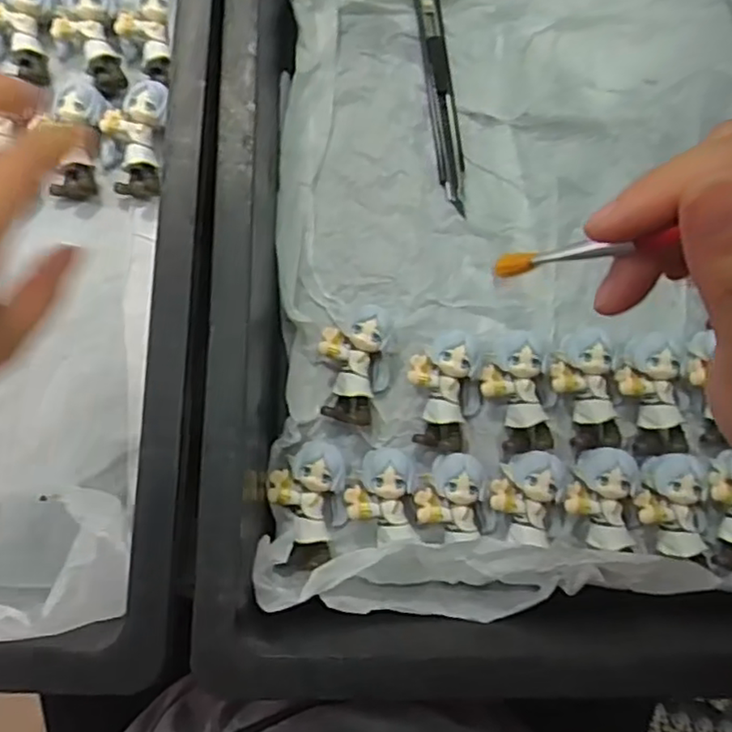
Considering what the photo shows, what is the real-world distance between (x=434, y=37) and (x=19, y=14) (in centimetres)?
23.6

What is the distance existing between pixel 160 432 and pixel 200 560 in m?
0.054

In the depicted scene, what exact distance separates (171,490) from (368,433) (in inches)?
4.70

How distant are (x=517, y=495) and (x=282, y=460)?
0.123m

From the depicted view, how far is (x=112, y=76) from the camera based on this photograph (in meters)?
0.363

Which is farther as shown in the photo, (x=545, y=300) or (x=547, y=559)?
(x=545, y=300)

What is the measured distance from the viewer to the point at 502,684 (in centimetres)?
25.2

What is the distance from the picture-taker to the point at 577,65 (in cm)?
37.9

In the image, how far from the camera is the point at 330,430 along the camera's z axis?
0.349 meters

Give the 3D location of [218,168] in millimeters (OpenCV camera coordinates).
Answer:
(-64, -86, 281)

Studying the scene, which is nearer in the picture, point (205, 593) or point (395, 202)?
point (205, 593)

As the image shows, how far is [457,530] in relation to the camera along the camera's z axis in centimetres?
32.3

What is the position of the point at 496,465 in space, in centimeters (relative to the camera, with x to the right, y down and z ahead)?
(7.0, 5.3, 34.6)

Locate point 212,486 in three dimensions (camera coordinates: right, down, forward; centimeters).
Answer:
(-6.2, 4.9, 26.0)

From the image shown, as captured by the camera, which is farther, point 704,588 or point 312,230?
point 312,230

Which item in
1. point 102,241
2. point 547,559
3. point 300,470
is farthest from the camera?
point 102,241

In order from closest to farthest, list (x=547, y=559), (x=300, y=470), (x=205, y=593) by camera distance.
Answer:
(x=205, y=593), (x=547, y=559), (x=300, y=470)

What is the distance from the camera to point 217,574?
0.253m

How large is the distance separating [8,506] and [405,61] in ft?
1.086

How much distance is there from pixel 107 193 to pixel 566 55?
27.9 centimetres

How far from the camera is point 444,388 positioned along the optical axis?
0.334m

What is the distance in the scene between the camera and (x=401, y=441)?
34.9 centimetres

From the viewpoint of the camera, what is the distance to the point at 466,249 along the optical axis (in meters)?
0.368
